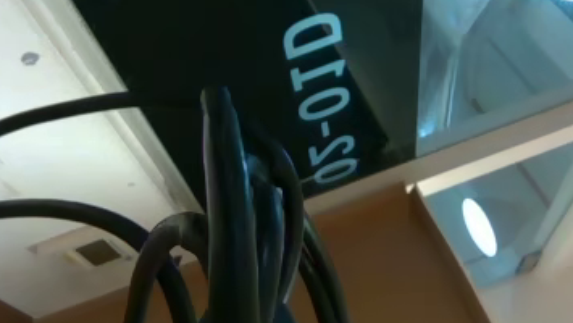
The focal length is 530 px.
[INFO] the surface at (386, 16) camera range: 744 millimeters
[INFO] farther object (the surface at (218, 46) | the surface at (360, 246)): The surface at (360, 246)
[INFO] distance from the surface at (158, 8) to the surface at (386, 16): 320 millimeters
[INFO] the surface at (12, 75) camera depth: 567 millimeters
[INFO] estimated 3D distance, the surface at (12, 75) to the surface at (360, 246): 668 millimeters
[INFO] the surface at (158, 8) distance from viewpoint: 622 millimeters
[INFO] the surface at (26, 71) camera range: 570 millimeters
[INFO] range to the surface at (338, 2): 696 millimeters
